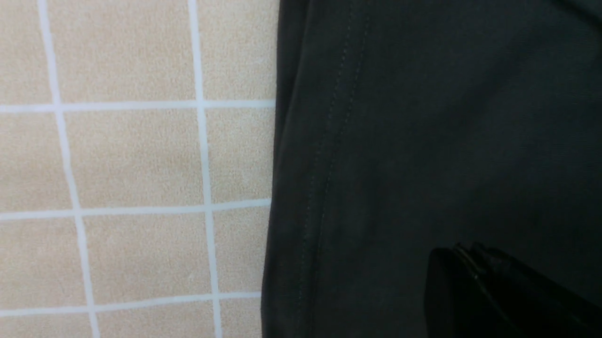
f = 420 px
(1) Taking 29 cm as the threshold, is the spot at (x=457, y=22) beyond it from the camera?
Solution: no
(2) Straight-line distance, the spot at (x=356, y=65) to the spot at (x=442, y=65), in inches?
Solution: 1.2
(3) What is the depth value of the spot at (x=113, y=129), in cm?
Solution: 15.2
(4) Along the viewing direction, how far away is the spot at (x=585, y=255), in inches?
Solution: 7.1
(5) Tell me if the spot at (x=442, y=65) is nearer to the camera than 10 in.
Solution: yes
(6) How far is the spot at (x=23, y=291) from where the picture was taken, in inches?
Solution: 6.4
